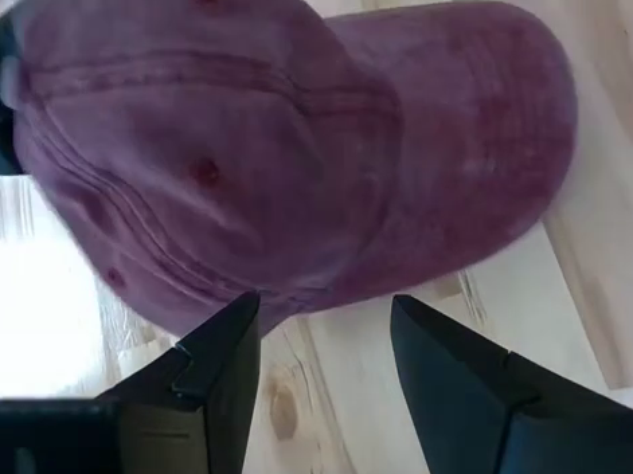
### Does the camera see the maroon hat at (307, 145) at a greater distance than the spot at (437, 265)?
No

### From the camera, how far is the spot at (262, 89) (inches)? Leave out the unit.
5.6

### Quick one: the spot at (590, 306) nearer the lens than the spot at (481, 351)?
No

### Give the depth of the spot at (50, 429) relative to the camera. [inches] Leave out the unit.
1.3

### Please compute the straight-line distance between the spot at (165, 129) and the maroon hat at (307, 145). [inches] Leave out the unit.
1.9

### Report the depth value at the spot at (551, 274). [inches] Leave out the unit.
8.0

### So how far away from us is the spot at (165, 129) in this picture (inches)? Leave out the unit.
5.4

